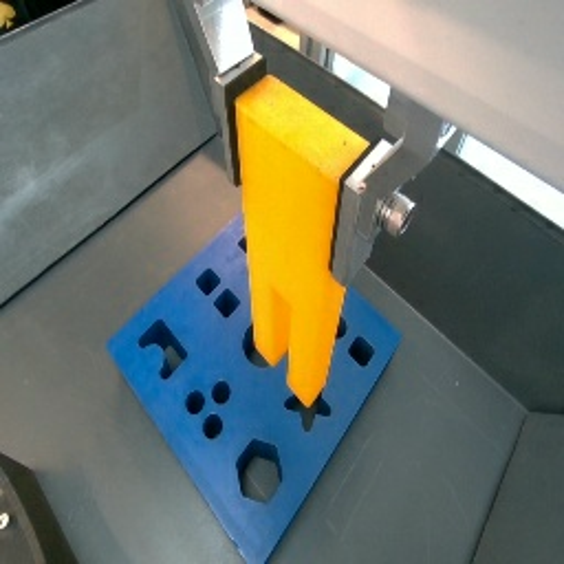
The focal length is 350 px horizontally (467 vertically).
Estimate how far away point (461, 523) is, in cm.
34.1
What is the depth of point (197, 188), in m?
0.533
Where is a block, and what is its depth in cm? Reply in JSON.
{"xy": [291, 245], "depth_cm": 14.7}
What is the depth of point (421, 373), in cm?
41.0
